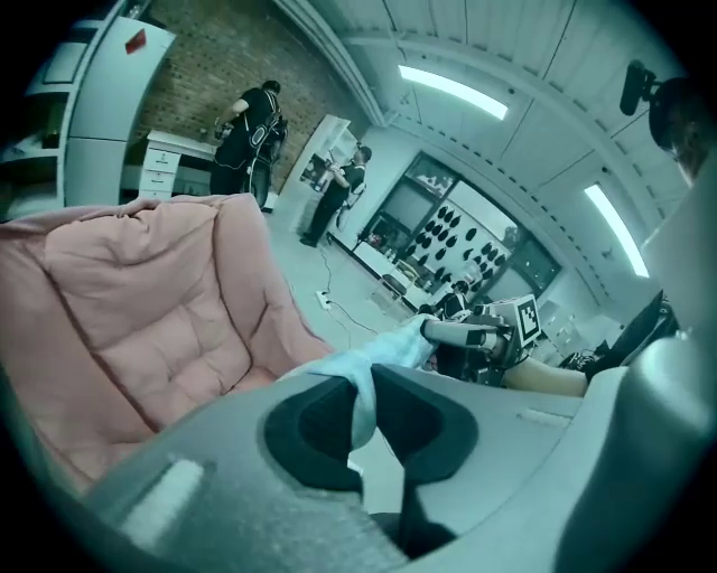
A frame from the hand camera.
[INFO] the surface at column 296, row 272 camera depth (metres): 1.88
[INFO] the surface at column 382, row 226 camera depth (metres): 3.49
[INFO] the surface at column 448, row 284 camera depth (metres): 2.69
